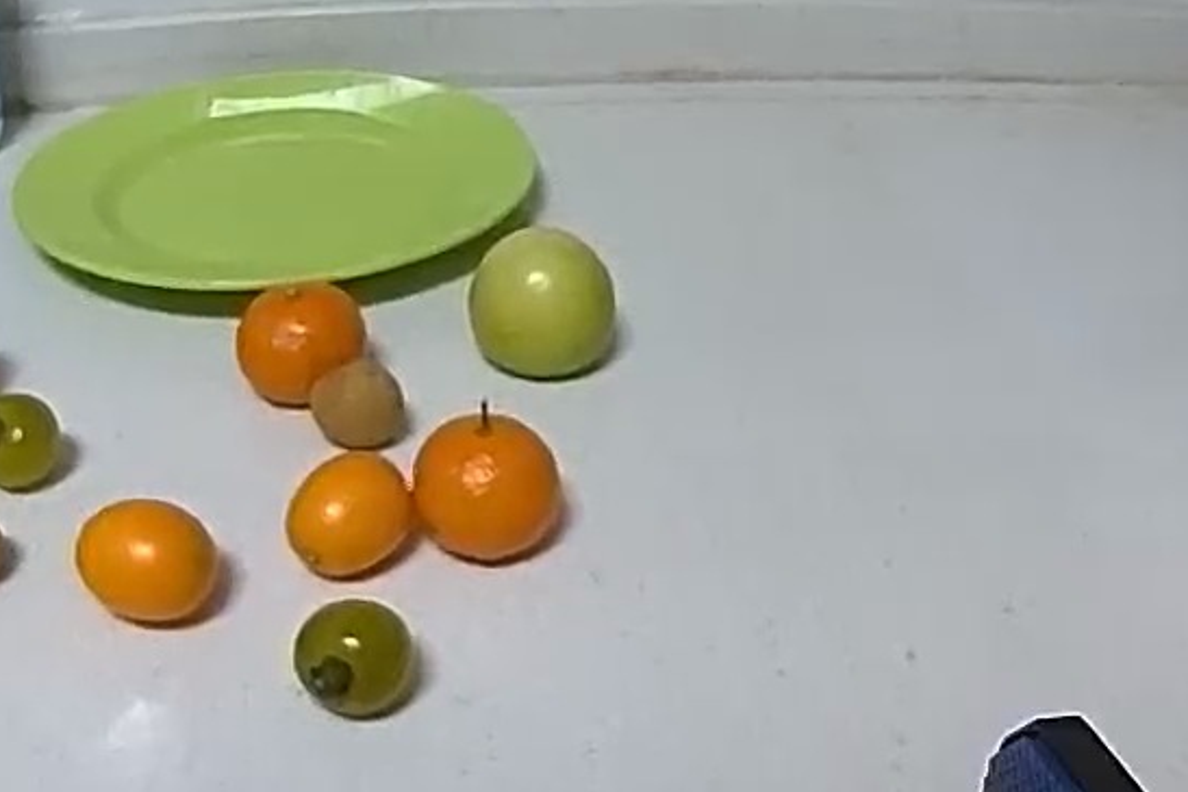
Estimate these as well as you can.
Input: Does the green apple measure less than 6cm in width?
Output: Yes.
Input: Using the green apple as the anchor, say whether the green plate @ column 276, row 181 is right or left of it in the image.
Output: Left.
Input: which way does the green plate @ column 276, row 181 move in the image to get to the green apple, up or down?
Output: Down.
